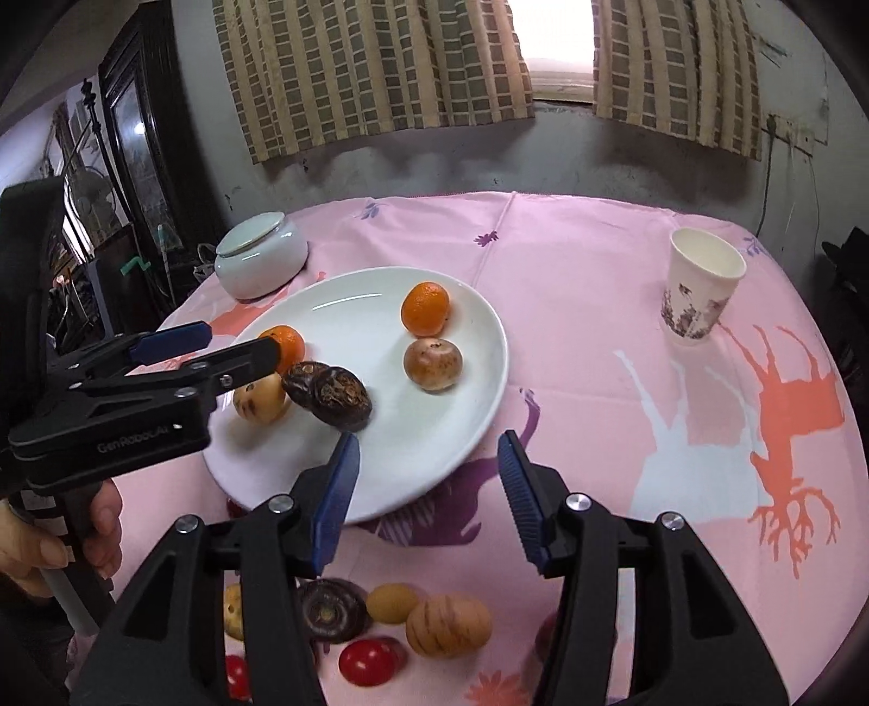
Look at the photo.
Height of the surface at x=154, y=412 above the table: 14.4 centimetres
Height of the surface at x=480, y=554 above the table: 0.0 centimetres
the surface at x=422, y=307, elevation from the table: 3.2 centimetres
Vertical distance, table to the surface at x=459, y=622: 3.5 centimetres
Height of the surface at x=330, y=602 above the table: 2.1 centimetres
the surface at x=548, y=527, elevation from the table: 11.1 centimetres
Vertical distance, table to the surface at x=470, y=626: 3.4 centimetres
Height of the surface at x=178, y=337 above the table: 11.2 centimetres
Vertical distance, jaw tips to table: 8.0 centimetres
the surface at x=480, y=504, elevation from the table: 0.0 centimetres
